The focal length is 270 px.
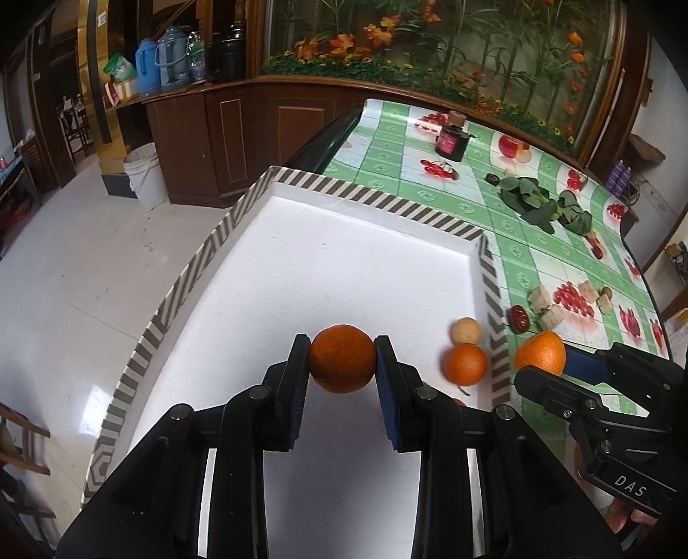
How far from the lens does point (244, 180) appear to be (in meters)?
1.395

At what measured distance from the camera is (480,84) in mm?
874

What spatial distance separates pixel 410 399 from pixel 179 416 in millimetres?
74

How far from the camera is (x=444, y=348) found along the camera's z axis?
0.618 ft

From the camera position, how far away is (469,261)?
0.254m

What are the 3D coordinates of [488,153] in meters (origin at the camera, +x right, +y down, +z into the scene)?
(0.326, -0.282, 0.471)

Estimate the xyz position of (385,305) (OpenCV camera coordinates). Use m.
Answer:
(0.034, 0.019, 0.205)

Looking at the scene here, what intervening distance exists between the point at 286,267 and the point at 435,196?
0.770 ft

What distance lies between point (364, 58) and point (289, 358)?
1319mm

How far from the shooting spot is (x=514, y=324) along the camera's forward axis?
0.672 feet

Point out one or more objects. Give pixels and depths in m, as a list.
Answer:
- small tan fruit (465,330): 0.181 m
- striped-rim tray (327,185): 0.243 m

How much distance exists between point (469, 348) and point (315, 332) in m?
0.108

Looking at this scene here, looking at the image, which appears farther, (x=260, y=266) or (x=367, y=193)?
(x=367, y=193)

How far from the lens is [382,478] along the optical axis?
12.5 centimetres

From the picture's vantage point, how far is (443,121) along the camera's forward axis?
1.544 feet

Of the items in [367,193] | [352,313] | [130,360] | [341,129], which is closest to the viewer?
[130,360]

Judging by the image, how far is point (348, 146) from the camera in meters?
0.397

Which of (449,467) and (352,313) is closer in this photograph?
(449,467)
